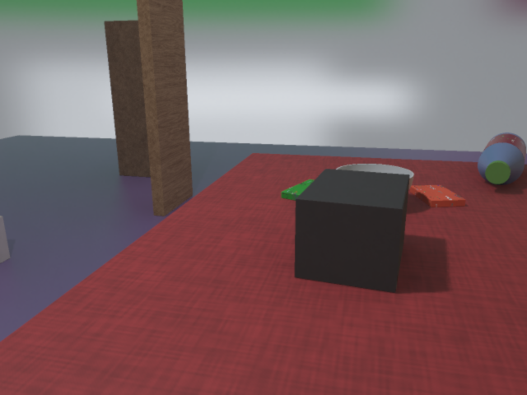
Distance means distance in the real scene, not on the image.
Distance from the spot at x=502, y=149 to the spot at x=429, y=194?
approximately 15 centimetres

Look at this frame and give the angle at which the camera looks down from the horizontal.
approximately 17 deg

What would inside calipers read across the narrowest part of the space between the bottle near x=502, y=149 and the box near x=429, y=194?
approximately 6 centimetres

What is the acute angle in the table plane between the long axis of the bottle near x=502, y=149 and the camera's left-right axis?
approximately 60 deg

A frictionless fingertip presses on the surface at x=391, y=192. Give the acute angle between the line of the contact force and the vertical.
approximately 0 deg

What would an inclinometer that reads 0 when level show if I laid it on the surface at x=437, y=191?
approximately 0 deg

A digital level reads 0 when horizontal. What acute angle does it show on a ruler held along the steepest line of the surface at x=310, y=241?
approximately 90 deg

